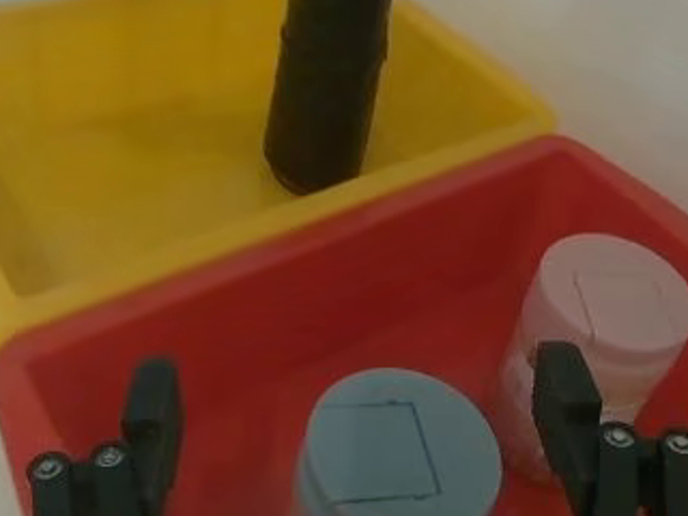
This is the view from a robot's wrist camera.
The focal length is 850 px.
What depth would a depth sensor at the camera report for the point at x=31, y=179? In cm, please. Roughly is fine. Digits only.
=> 38
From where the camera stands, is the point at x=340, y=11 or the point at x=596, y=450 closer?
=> point at x=596, y=450
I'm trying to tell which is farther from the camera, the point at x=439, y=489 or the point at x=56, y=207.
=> point at x=56, y=207
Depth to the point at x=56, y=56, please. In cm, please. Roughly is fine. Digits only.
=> 38
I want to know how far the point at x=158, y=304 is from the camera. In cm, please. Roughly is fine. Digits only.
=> 25
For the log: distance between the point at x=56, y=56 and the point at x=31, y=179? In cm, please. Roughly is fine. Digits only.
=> 6
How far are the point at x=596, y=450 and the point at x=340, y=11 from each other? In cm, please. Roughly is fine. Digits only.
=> 22
